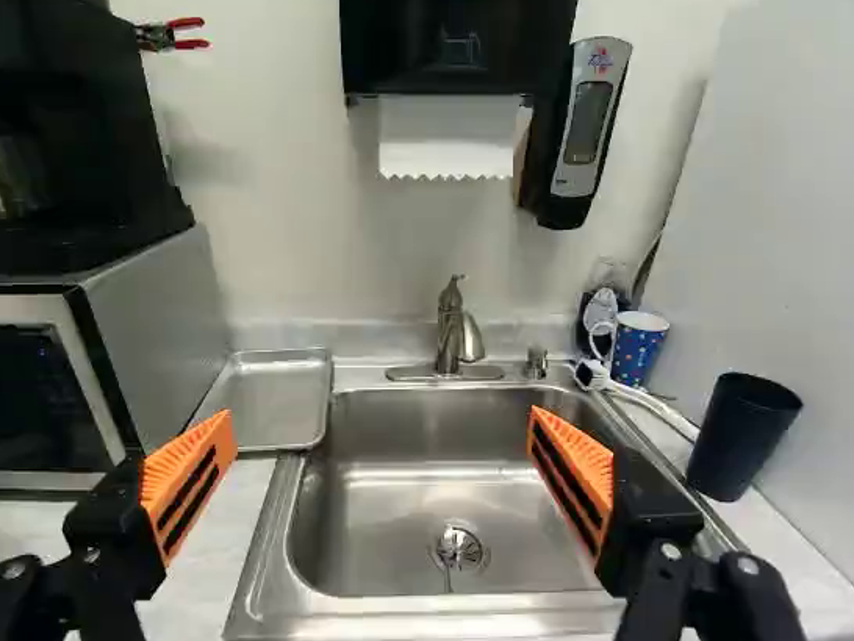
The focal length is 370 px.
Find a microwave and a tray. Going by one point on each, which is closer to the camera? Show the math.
Microwave: pixel (155, 344), depth ≈ 55.0 cm
Tray: pixel (274, 402), depth ≈ 72.8 cm
Comparison: 55.0 < 72.8
Closer to the camera: microwave
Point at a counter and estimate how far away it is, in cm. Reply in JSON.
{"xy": [208, 629], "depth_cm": 39.1}
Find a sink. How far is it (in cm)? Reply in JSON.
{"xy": [316, 626], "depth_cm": 39.3}
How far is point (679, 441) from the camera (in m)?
0.61
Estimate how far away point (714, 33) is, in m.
0.62
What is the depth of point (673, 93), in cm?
66.9
